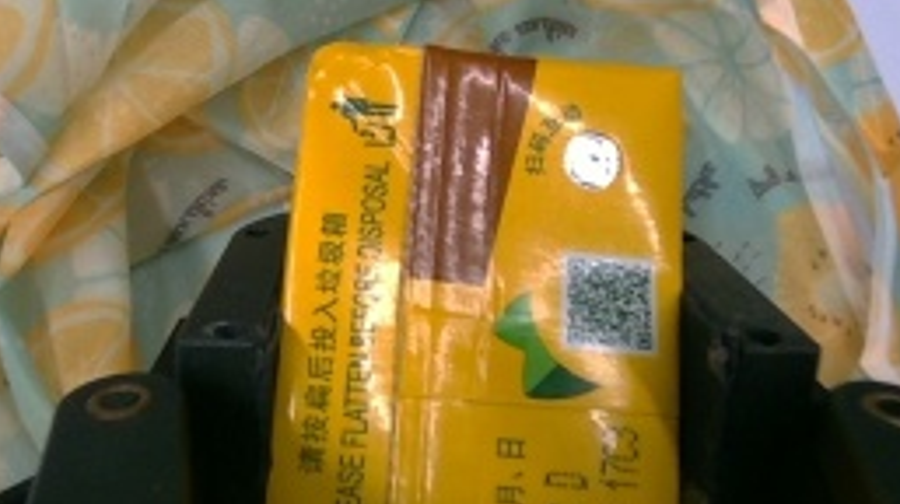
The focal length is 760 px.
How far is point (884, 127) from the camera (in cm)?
18.9
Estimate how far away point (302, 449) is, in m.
0.07
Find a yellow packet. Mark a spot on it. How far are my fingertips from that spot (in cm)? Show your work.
Where the fingertips would meet: at (444, 257), depth ≈ 11.2 cm
Yellow packet: at (474, 484), depth ≈ 7.4 cm
Forward = object depth − fingertip depth = 7.4 − 11.2 = -3.8 cm
Right of the fingertips ≈ 0.0 cm
Down from the fingertips ≈ 2.0 cm
Straight-line distance = √(forward² + right² + down²) = √((-3.8)² + 0.0² + 2.0²) = 4.3 cm
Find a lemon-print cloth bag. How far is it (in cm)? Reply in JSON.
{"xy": [1, 176], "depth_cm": 15.0}
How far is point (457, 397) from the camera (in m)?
0.08
